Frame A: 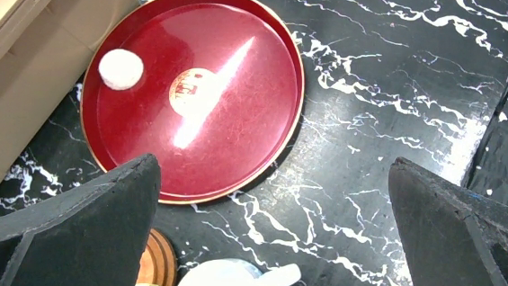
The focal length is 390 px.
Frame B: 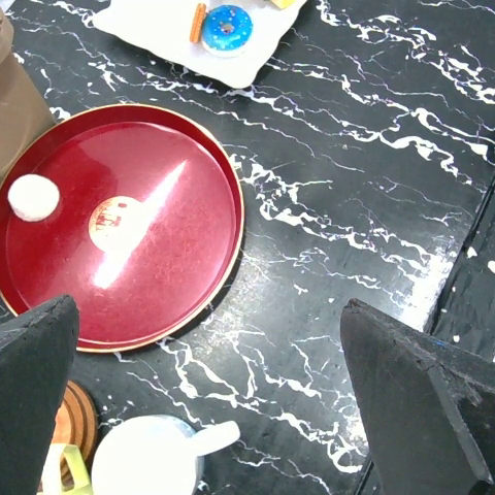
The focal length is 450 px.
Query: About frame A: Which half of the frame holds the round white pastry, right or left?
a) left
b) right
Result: a) left
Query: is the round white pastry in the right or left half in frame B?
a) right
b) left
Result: b) left
